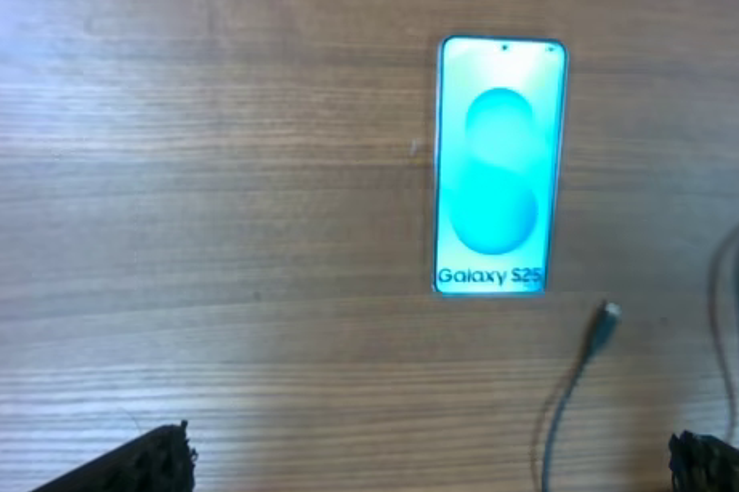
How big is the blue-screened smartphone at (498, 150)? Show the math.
True size ≈ 14.5 cm
Opposite edges: (492, 294), (503, 39)
Apparent size = √((503 − 492)² + (294 − 39)²) = 255 px
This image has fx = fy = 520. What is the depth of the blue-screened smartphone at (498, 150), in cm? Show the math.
Distance = focal length × true size / apparent size = 520 × 14.5 / 255 = 29.6 cm
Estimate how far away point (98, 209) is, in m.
0.280
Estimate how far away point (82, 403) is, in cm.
30.8
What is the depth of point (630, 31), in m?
0.297
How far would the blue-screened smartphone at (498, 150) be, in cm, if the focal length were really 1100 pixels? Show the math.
Distance = focal length × true size / apparent size = 1100 × 14.5 / 255 = 62.5 cm
